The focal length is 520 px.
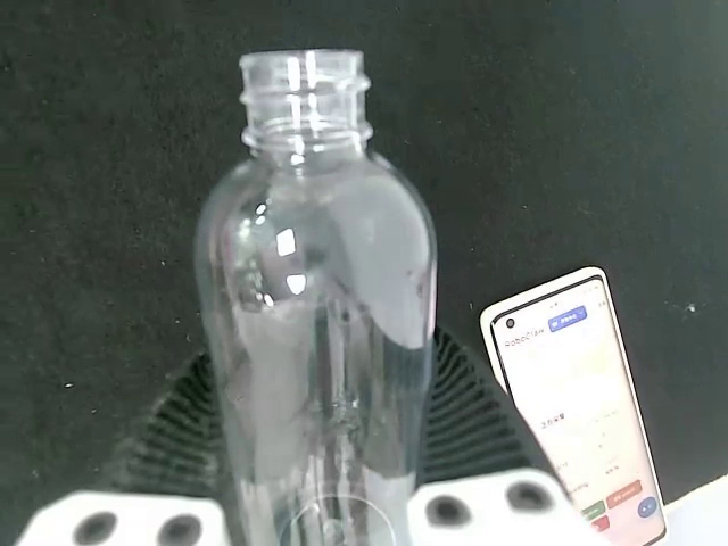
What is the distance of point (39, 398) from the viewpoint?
20.5 centimetres

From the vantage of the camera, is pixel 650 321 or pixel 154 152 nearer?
pixel 154 152

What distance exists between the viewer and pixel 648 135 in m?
0.271

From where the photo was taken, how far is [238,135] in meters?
0.219

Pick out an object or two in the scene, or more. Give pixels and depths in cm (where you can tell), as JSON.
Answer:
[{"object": "phone", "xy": [575, 398], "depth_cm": 26.7}, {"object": "uncapped bottle", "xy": [319, 262]}]

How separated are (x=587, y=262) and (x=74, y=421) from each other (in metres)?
0.247

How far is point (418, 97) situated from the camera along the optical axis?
0.779 feet

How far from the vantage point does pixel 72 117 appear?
0.203 m

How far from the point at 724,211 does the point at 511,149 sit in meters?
0.135

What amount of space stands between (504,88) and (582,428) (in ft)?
0.580

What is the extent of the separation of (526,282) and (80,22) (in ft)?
0.738

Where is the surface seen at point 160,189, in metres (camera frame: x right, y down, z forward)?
(-0.081, -0.032, 0.213)

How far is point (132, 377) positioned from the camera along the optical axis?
214 millimetres

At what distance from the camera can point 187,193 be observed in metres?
0.215

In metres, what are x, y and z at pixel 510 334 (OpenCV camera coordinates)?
(0.075, 0.033, 0.255)

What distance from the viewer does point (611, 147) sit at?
26.5 centimetres
